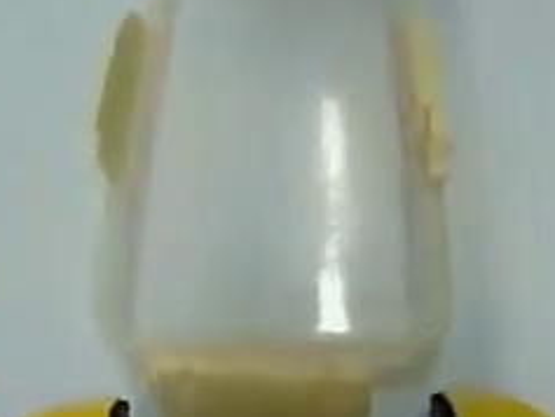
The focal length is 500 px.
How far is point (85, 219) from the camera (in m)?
0.17
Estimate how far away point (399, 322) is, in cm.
14.4
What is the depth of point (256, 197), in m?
0.17
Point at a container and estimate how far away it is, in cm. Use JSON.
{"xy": [272, 134], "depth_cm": 17.4}
